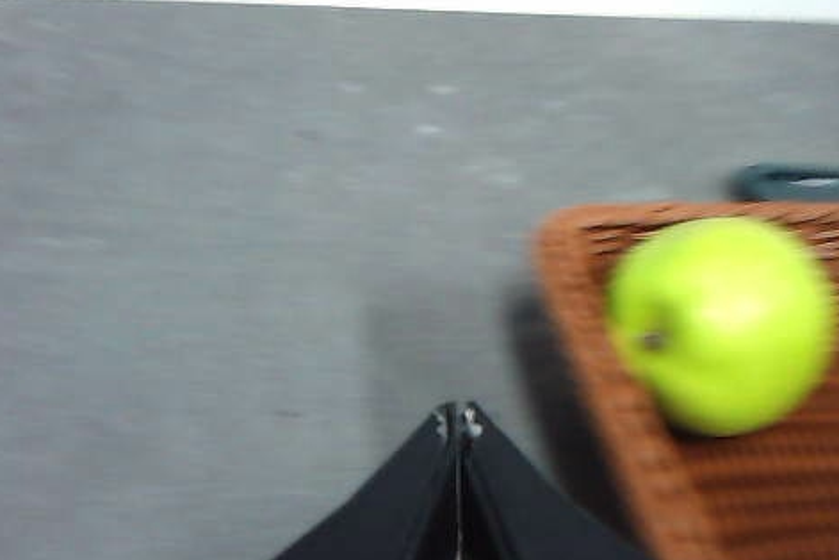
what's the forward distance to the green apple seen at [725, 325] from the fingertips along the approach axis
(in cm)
approximately 10.8 cm
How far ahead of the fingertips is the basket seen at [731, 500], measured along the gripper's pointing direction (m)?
approximately 0.103 m
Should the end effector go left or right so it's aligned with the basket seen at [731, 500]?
right
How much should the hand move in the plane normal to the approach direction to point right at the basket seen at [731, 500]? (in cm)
right: 8.8 cm / down: 9.0 cm
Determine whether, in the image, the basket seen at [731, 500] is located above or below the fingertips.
below
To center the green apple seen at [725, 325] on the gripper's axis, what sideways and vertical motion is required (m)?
right: 0.081 m / down: 0.030 m
